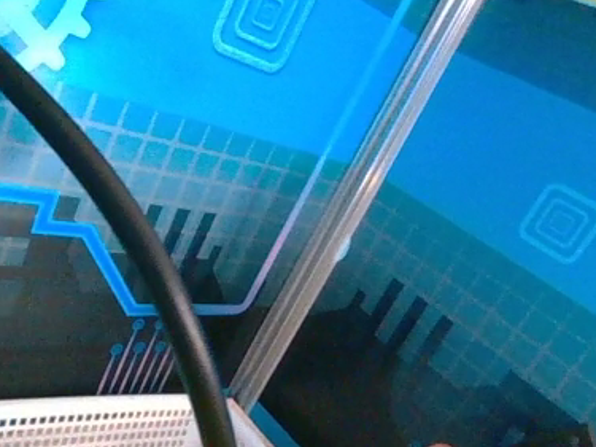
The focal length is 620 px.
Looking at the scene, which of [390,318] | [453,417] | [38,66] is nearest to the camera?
[38,66]

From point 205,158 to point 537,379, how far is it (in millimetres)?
469

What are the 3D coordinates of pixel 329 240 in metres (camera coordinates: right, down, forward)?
(0.044, 0.027, 0.916)

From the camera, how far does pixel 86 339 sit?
728 mm

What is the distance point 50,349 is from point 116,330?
8.9 cm

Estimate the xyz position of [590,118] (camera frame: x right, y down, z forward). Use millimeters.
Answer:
(326, -116, 744)

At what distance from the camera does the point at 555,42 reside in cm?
77.4

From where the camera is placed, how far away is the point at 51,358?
70.5 cm

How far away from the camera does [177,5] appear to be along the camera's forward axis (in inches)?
23.16

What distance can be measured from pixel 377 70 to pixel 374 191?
0.17 meters

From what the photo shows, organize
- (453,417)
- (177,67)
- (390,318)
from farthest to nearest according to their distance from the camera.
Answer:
(390,318) → (453,417) → (177,67)

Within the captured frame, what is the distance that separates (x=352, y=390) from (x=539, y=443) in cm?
32.0

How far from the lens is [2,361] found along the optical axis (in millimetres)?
655

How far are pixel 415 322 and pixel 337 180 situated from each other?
22.5 centimetres

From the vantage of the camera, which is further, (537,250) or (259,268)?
(259,268)

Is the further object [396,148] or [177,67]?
[396,148]

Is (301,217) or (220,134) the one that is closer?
(220,134)

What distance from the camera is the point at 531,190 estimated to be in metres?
0.78

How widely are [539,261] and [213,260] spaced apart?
39.8cm

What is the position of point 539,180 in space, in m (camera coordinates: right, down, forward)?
(0.283, -0.049, 0.771)

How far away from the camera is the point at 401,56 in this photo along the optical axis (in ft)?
2.79

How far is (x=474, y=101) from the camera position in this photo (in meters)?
0.83

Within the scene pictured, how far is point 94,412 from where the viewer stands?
0.63 m
